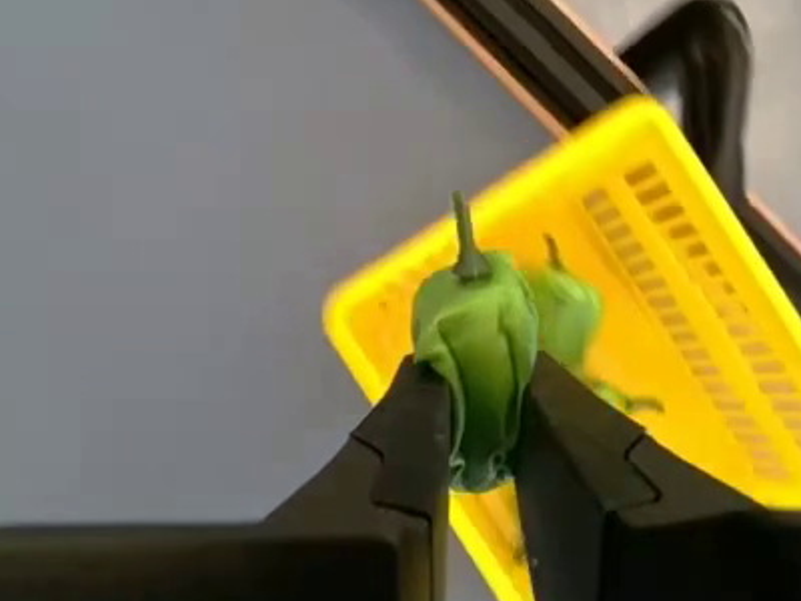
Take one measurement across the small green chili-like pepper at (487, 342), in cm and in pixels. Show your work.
Real span ~ 1.8 cm
Edges: (415, 342), (537, 342)
Apparent span = 537 - 415 = 122 px
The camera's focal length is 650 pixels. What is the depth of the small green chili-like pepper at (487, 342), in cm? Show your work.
Distance = focal length * real span / apparent span = 650 * 1.8 / 122 = 9.6 cm
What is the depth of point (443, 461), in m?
0.072
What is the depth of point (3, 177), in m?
0.206
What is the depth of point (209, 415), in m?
0.207
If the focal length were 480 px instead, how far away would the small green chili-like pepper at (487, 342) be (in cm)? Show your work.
Distance = focal length * real span / apparent span = 480 * 1.8 / 122 = 7.1 cm
